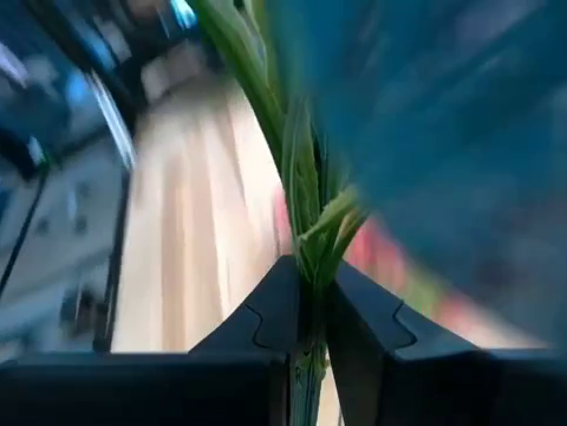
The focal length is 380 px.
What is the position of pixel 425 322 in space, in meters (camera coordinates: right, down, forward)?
(0.025, 0.019, 0.068)

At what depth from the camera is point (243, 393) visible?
3.6cm

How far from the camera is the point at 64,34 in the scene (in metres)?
0.599

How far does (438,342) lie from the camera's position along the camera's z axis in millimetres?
61

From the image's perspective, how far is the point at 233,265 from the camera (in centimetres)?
41.8

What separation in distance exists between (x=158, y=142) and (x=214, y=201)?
231 millimetres

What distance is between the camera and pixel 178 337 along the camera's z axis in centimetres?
39.2

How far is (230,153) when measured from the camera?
1.791 feet

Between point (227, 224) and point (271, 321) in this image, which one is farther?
point (227, 224)

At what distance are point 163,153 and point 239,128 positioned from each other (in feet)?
0.479

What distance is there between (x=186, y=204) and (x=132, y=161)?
20.6 cm

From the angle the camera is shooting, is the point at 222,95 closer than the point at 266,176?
No

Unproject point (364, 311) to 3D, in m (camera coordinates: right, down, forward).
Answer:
(0.015, 0.018, 0.072)

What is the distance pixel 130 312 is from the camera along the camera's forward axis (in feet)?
1.453

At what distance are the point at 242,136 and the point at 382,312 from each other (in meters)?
0.509

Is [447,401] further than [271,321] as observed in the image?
No

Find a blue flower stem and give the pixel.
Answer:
(311, 231)

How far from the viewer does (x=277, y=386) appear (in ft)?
0.138
